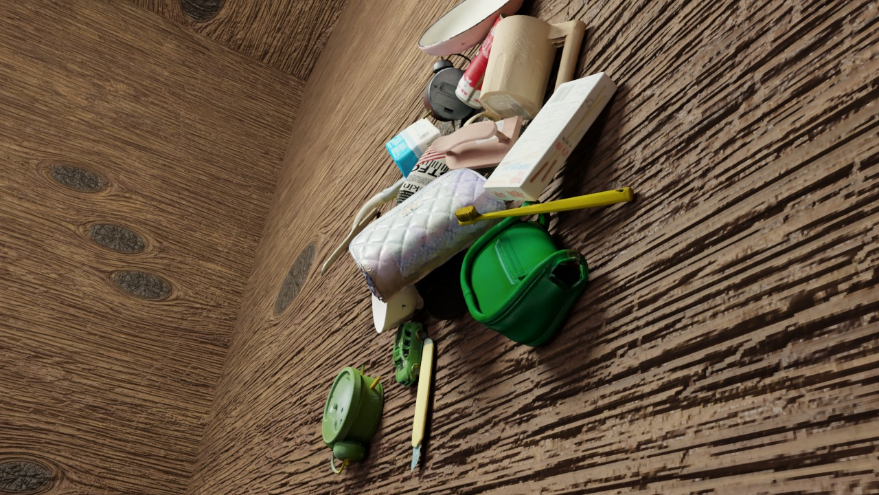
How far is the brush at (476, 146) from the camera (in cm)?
82.7
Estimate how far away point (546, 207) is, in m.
0.617
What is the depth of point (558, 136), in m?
0.667
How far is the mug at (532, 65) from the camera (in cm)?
78.8
